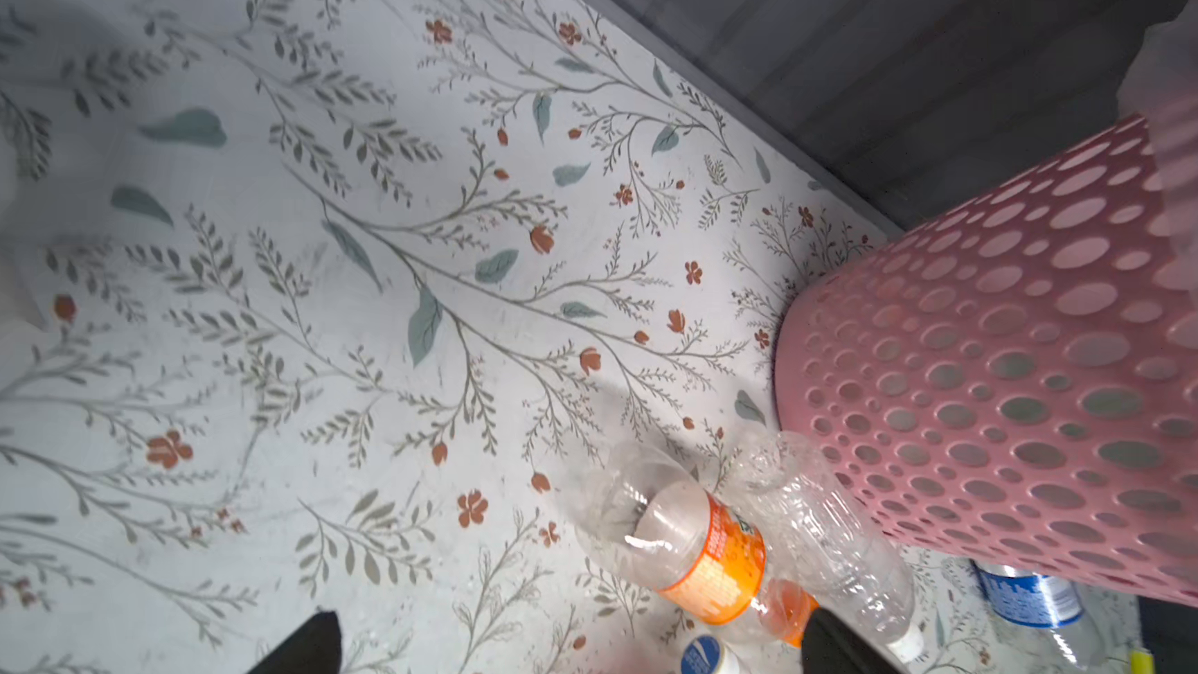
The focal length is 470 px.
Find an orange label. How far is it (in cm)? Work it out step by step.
Pixel: (718, 589)
Edge pixels: (696, 615), (744, 521)
Size in the image = sqrt((744 - 696)**2 + (615 - 521)**2) = 106 px
Real size ~ 5.0 cm
Distance = focal length * real size / size in the image = 470 * 5.0 / 106 = 22.2 cm
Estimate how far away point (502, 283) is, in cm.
26.6
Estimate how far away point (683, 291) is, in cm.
32.5
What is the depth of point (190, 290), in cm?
20.0
